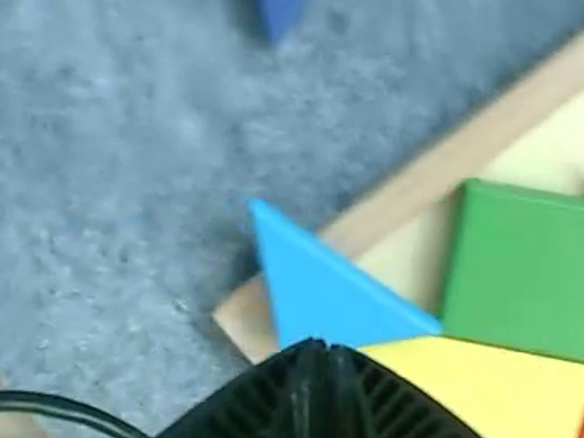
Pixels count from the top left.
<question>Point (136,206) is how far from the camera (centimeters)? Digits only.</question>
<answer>16.3</answer>
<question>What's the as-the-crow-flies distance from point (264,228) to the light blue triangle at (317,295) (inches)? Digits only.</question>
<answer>0.7</answer>
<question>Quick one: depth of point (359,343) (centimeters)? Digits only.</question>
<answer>15.1</answer>
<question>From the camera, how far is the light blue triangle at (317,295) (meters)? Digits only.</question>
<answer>0.148</answer>
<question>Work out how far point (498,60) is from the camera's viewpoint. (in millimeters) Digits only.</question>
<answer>145</answer>
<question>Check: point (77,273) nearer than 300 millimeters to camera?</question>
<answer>Yes.</answer>
